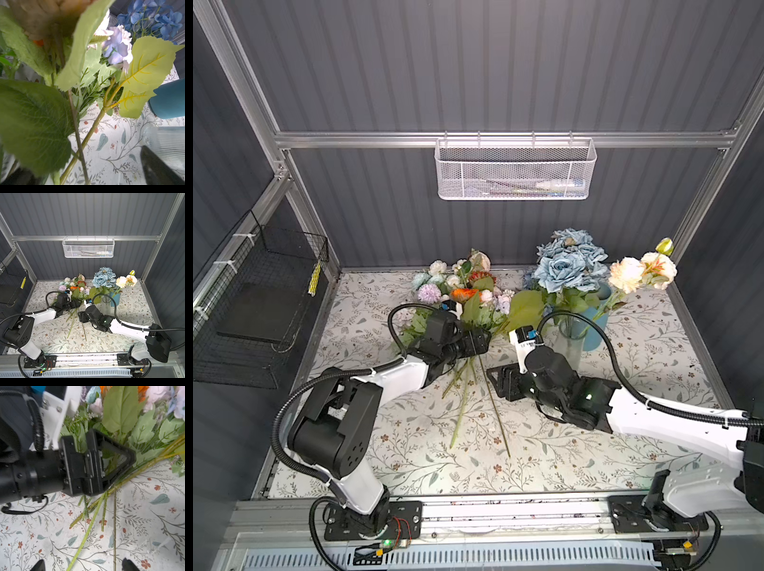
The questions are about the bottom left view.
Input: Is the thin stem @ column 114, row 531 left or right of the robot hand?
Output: right
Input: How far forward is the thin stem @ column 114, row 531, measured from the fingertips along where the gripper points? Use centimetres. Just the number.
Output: 13.5
